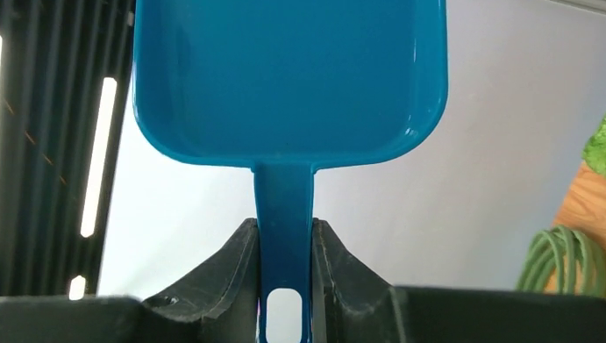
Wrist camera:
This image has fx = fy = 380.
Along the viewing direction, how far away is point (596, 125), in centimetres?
Maybe 74.3cm.
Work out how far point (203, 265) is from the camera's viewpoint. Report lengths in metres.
Estimated at 0.092m.
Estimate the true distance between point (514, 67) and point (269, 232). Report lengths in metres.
Close to 0.780m.
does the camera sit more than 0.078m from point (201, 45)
Yes.
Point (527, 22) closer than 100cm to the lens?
Yes.
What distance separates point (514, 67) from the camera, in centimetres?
Estimated at 74.7cm.
